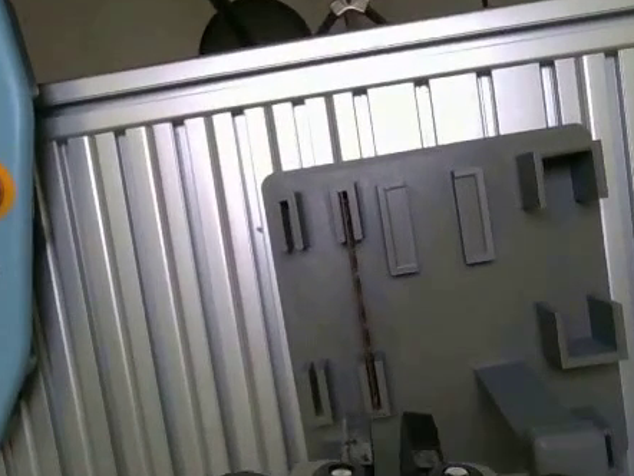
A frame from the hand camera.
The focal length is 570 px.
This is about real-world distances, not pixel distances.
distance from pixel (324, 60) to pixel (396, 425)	23.9 cm
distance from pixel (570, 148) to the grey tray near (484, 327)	12.1 cm
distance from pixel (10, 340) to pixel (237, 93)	20.9 cm
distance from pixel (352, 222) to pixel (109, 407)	21.1 cm
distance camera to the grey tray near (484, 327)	35.4 cm
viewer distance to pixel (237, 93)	37.1 cm
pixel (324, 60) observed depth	36.5 cm
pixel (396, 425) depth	36.1 cm
